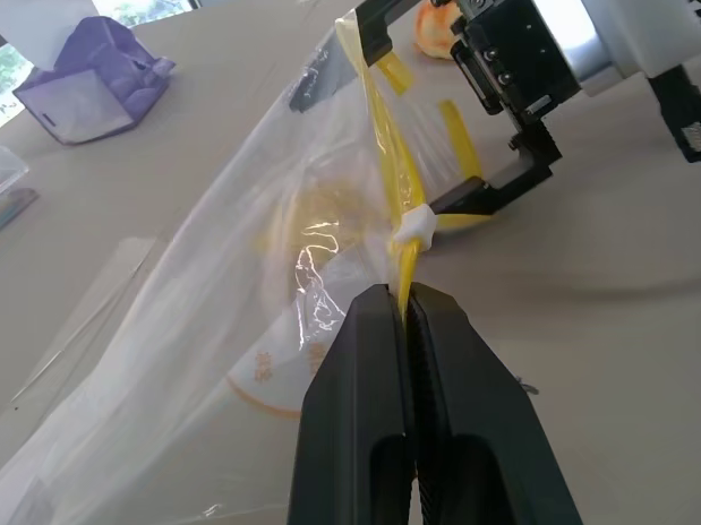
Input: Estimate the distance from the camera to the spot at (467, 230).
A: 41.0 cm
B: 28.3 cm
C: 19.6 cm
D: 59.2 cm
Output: C
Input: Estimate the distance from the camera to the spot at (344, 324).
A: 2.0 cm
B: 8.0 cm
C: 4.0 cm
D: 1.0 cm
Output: B
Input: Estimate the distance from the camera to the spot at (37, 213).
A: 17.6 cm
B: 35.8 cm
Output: B
